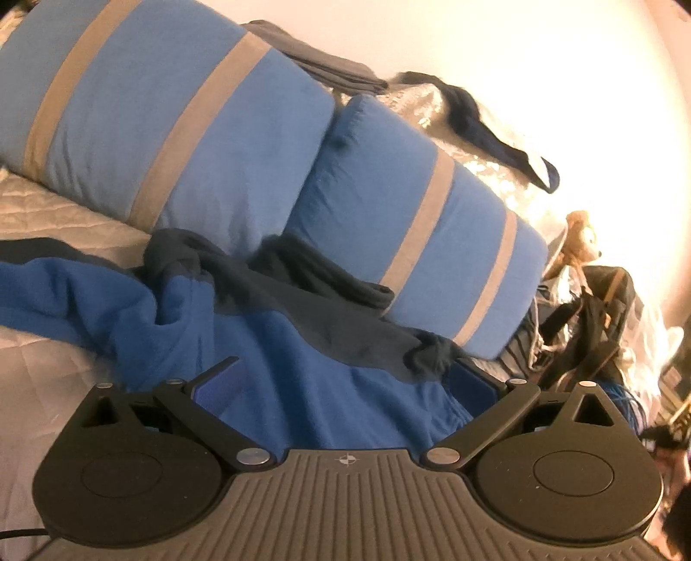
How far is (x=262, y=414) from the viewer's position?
9.41 inches

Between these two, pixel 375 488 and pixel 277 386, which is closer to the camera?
pixel 375 488

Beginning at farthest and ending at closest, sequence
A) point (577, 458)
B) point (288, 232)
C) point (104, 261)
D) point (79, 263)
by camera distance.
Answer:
point (288, 232) → point (104, 261) → point (79, 263) → point (577, 458)

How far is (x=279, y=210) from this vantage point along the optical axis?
16.71 inches

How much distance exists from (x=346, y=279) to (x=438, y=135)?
0.39m

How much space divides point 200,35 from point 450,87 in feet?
1.70

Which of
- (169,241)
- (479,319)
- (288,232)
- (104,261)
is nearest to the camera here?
(104,261)

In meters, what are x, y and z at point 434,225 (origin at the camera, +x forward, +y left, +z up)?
(0.510, -0.144, 0.107)

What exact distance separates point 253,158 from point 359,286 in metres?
0.22

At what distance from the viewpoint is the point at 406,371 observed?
0.45 m

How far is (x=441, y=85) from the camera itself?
564mm

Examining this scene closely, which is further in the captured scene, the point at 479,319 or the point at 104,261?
the point at 479,319

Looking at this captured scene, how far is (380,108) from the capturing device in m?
0.46

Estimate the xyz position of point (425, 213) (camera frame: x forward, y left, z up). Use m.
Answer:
(0.499, -0.126, 0.124)

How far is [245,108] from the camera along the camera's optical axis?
35.2cm

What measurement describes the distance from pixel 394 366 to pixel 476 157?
1.596ft

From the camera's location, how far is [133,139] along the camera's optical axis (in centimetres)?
29.1

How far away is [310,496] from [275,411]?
217 mm

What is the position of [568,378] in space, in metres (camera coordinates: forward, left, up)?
(0.597, -0.514, -0.205)

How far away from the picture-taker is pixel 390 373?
0.42 metres

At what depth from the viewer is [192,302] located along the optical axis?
24.3 cm

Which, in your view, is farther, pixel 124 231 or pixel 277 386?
pixel 124 231

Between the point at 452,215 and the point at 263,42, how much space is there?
413 mm
